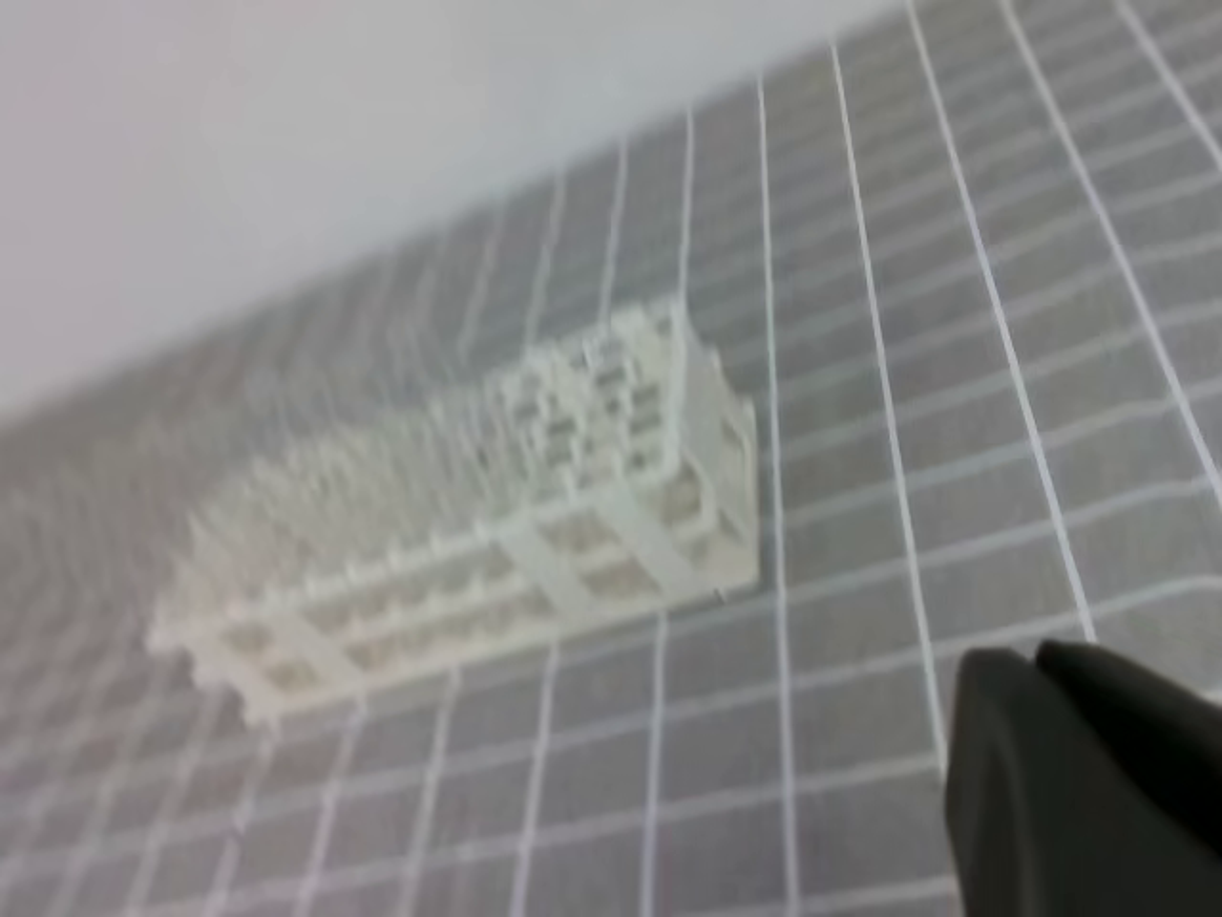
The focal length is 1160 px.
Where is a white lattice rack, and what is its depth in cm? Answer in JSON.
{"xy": [558, 497], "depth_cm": 41.0}
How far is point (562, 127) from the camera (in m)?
0.782
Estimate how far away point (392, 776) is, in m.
0.453
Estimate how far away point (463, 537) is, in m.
0.424
